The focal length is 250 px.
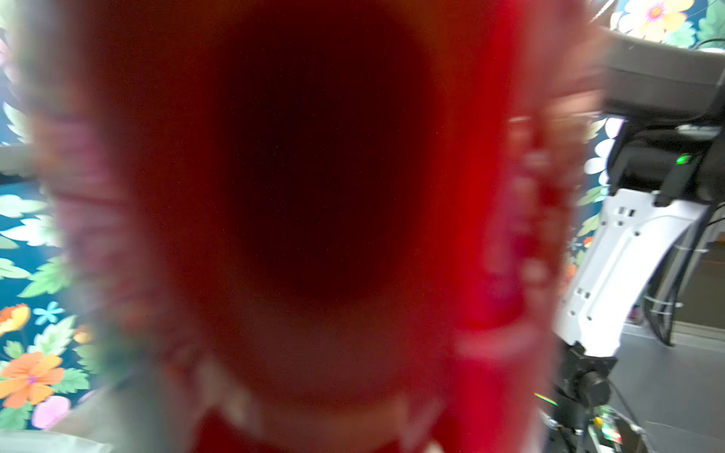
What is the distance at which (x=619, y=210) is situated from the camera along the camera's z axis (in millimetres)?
294

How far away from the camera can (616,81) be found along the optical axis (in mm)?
214

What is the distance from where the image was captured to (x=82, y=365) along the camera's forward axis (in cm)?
47.3

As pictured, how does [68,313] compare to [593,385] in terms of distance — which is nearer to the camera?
[593,385]

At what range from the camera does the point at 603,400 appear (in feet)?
1.021

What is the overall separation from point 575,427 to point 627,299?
7.46 inches

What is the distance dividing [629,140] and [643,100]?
0.264 ft

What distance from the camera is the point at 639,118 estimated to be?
9.34 inches

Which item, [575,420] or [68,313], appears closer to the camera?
[575,420]

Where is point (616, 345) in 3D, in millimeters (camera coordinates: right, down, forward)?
(326, 135, 310)

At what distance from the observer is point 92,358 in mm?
486

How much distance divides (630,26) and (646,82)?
0.390 meters

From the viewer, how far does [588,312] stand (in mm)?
315

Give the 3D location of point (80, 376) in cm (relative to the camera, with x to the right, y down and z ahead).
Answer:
(-50.6, 26.1, 47.2)

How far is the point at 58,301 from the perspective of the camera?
436 mm

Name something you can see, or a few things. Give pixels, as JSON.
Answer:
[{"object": "red bottle", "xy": [490, 236]}]

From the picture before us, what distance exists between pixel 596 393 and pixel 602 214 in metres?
0.207
